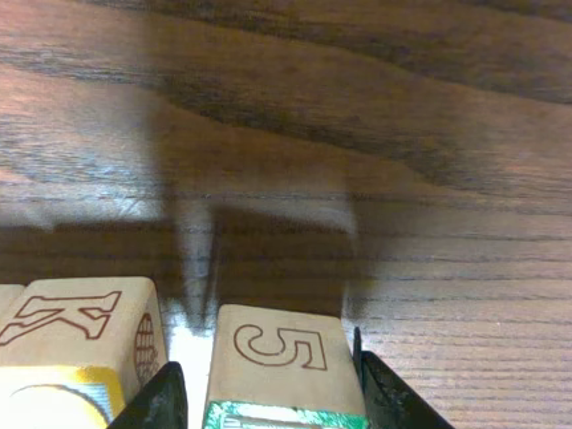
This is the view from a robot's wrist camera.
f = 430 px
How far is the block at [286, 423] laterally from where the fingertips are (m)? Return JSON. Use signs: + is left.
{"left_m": -0.005}
